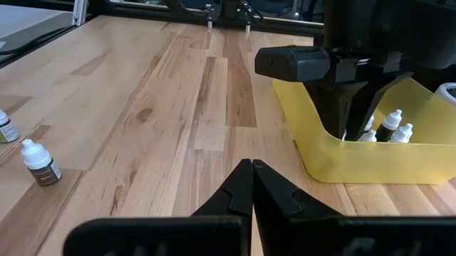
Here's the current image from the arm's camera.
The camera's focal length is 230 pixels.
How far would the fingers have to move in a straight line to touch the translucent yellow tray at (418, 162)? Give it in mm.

221 mm

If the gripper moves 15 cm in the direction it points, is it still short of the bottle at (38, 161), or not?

no

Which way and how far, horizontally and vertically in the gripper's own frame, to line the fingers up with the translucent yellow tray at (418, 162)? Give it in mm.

182 mm right; 58 mm down

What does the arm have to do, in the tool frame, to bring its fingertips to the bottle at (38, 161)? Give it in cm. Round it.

17 cm left; 4 cm down; 8 cm forward

